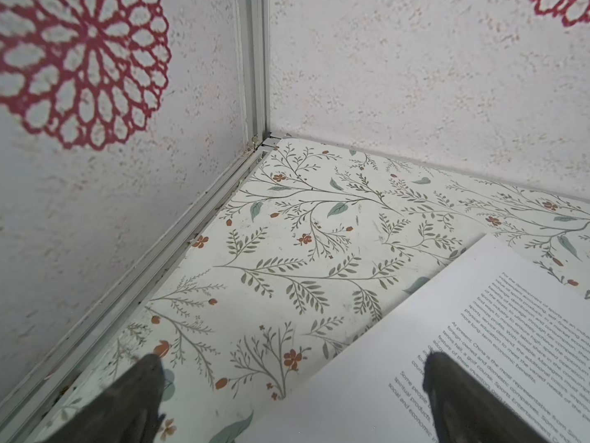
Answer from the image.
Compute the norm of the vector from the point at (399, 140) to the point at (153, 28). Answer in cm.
35.2 cm.
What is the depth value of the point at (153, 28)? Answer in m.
0.268 m.
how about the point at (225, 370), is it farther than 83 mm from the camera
Yes.
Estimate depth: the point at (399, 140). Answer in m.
0.433 m.
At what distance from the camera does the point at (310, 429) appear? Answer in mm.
176 mm.
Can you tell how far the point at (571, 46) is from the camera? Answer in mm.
306 mm.
